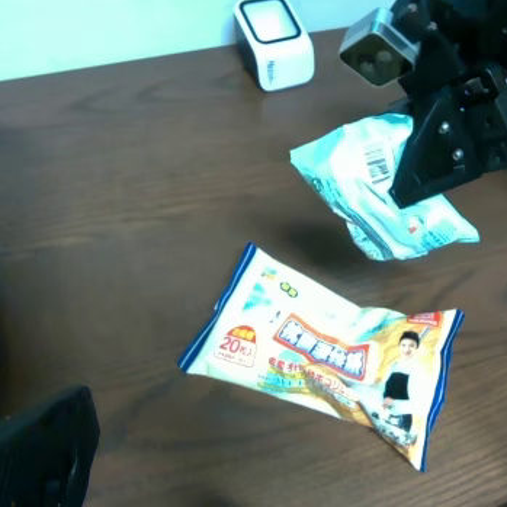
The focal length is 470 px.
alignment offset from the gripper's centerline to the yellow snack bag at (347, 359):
Right 2.6 centimetres, then down 19.9 centimetres.
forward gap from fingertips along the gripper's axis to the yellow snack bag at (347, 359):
25.7 centimetres.
